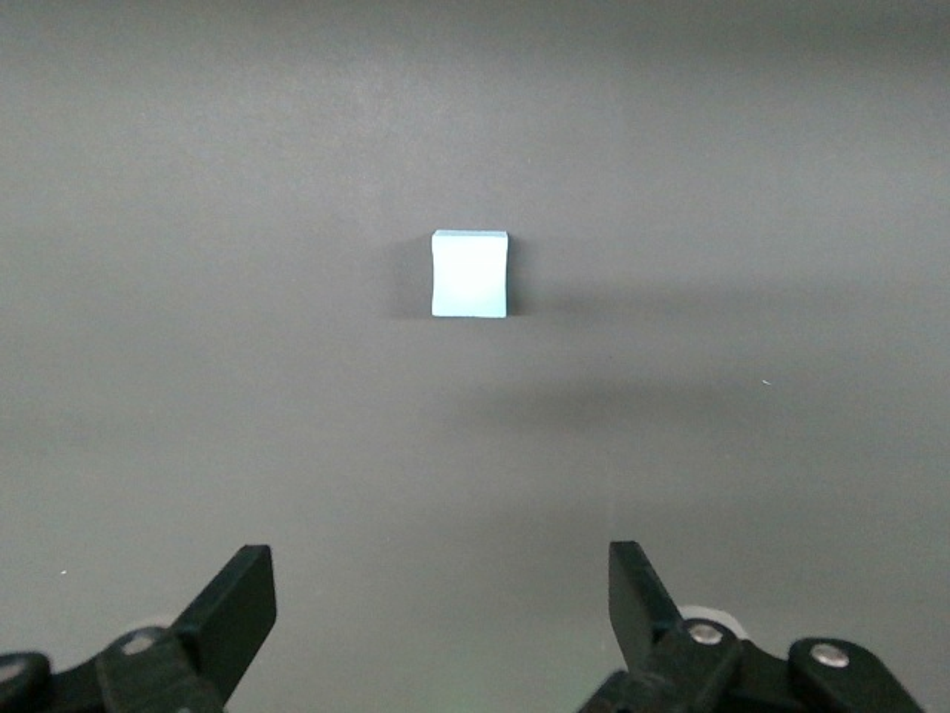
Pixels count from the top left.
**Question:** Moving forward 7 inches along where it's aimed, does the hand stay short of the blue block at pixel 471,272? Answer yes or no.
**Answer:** yes

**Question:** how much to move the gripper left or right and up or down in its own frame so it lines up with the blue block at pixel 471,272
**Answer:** 0.1 inches to the right; 4.2 inches up

